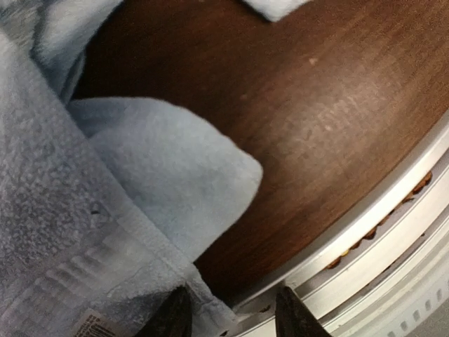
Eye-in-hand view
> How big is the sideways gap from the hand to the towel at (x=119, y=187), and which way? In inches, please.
left 1.4in
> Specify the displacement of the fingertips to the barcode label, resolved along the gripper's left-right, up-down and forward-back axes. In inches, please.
left 2.3in, then down 0.1in, then back 0.8in
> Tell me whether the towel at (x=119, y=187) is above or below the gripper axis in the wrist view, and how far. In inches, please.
up 2.1in
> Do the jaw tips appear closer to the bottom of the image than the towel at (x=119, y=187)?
yes
